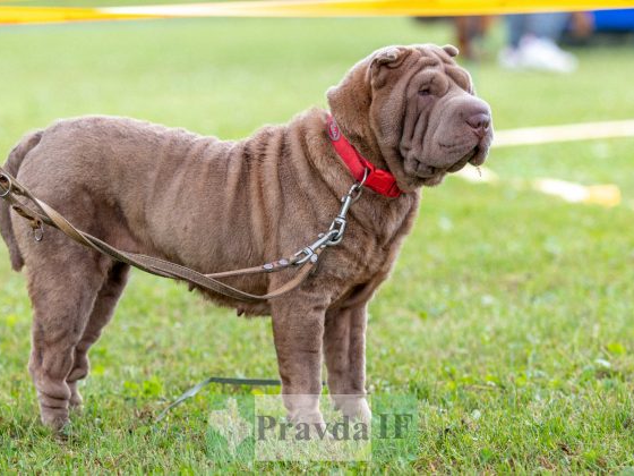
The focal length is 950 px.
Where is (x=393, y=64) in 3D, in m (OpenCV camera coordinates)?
(0.28, -0.64, 3.51)

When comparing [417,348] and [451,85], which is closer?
[451,85]

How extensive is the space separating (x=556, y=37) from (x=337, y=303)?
2056cm

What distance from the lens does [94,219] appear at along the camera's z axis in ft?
12.9

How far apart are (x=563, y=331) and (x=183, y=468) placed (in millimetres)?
2701

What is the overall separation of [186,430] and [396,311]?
2.37m

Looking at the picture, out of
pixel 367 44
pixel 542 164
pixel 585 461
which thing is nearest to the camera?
pixel 585 461

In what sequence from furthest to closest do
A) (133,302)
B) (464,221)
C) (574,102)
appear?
(574,102) > (464,221) > (133,302)

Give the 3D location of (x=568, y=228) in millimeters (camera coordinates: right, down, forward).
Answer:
(2109, -81, 7932)

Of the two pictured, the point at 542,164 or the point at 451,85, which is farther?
the point at 542,164

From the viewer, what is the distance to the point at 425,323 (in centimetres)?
578

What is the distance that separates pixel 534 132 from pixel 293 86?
591 centimetres

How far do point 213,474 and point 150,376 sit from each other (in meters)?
1.52

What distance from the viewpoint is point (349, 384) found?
162 inches

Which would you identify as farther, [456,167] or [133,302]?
[133,302]

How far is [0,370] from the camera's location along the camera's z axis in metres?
4.96

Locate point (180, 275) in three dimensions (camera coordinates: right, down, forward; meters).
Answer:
(-0.52, 0.15, 3.62)

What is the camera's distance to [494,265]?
698 cm

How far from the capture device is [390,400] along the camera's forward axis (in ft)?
14.2

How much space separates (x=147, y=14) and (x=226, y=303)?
1.86 meters

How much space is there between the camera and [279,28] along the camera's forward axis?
31229 mm

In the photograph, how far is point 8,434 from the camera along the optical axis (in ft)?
13.1

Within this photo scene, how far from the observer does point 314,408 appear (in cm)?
378
